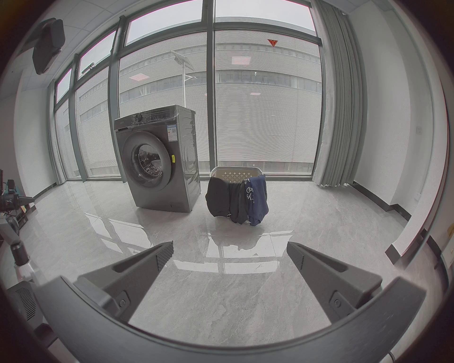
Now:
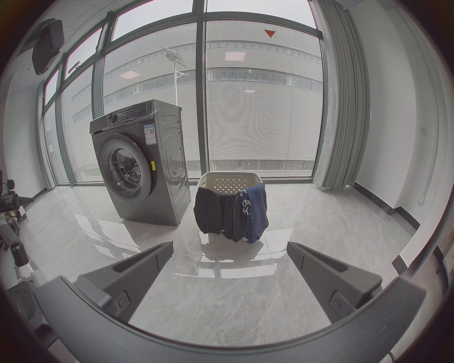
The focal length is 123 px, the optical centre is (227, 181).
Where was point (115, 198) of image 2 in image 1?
[135, 187]
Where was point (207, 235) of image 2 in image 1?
[216, 219]
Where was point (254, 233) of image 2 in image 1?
[256, 216]
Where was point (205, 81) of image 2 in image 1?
[215, 85]
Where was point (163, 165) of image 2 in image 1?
[182, 158]
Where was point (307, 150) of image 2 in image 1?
[308, 150]
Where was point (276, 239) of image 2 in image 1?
[275, 224]
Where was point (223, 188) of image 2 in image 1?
[230, 180]
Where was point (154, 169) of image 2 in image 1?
[174, 161]
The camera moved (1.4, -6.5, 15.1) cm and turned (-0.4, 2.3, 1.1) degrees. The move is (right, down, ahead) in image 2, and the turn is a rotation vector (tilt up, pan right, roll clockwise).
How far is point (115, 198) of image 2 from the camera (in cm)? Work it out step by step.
In image 1: (135, 187)
Lens distortion: too large to triangulate
Depth ≈ 74.3 cm
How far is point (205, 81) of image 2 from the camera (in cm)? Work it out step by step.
In image 1: (215, 85)
Lens distortion: too large to triangulate
Depth ≈ 103.3 cm
